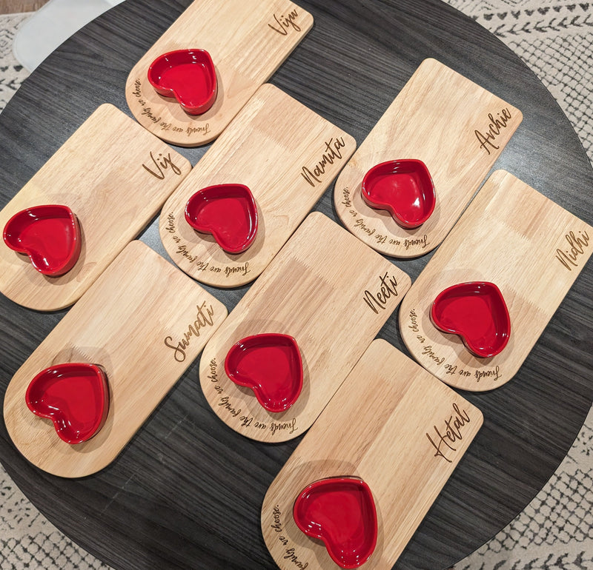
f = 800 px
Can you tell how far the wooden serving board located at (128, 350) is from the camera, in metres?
about 0.907 metres

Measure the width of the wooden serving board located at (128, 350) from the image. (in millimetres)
about 143 millimetres

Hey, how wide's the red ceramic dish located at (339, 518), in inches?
about 4.0 inches

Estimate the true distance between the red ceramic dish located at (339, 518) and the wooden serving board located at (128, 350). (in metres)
about 0.299 metres

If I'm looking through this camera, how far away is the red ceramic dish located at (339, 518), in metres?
about 0.876 metres

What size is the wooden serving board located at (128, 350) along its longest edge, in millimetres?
about 272 millimetres

